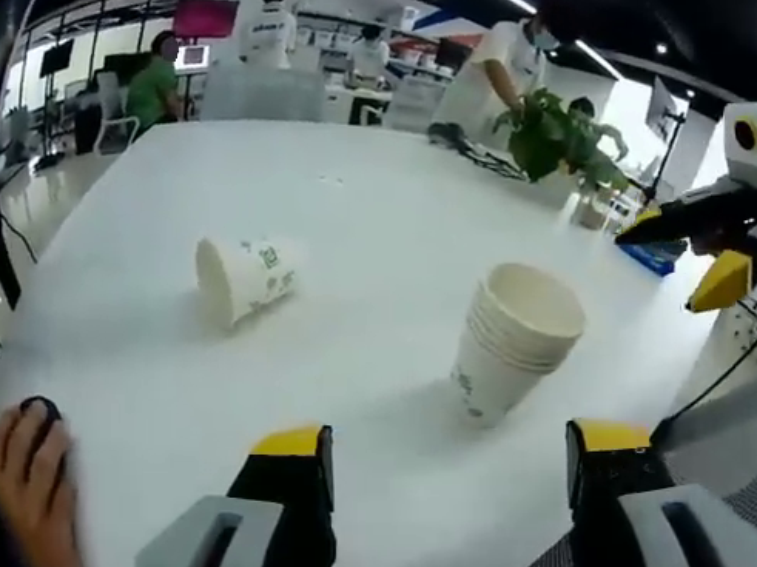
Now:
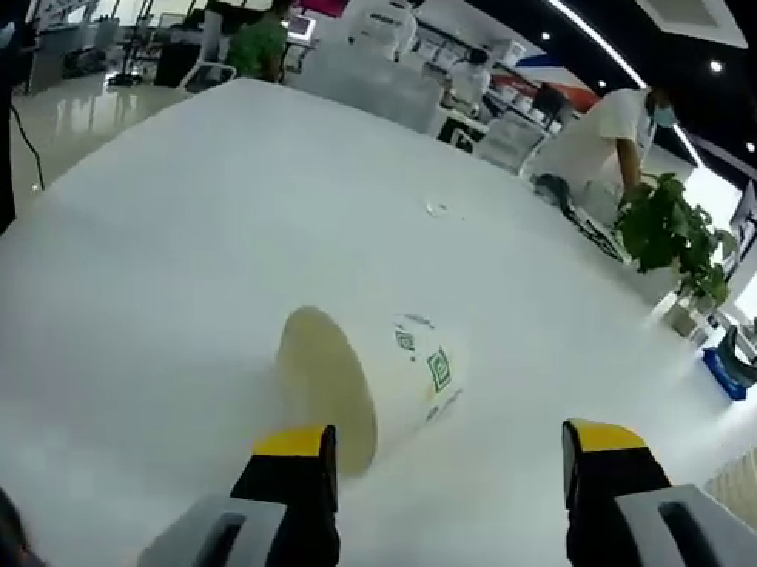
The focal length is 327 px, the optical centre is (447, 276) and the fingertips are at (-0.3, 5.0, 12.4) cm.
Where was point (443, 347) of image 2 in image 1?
[274, 246]
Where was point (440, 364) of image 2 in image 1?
[268, 254]
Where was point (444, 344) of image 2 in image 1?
[284, 248]
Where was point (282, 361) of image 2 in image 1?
[201, 281]
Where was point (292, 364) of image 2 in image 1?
[207, 282]
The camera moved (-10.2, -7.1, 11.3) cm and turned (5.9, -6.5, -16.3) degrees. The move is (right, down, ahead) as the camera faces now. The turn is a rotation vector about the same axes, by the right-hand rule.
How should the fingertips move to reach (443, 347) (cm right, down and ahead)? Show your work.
Same point in image 1: (274, 246)
Lens distortion: too large to triangulate
Estimated depth ≈ 15.9 cm
Right of the camera = (x - centre x) · depth / focal length = (443 - 447) · 15.9 / 327 = -0.2 cm
Down from the camera = (y - centre y) · depth / focal length = (347 - 276) · 15.9 / 327 = 3.5 cm
Offset = (right, down, depth) - fingertips = (-0.2, 3.5, 15.9) - (-0.3, 5.0, 12.4) = (0.1, -1.5, 3.5) cm
If I closed now, would that point be between the fingertips? no
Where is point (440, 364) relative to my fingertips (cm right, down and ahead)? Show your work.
Same point in image 1: (268, 254)
Lens distortion: too large to triangulate
Estimated depth ≈ 15.0 cm
Right of the camera ≈ -0.3 cm
Down from the camera ≈ 4.2 cm
Offset = (right, down, depth) - fingertips = (-0.3, 4.2, 15.0) - (-0.3, 5.0, 12.4) = (0.0, -0.8, 2.6) cm
If I closed now, would that point be between the fingertips? no
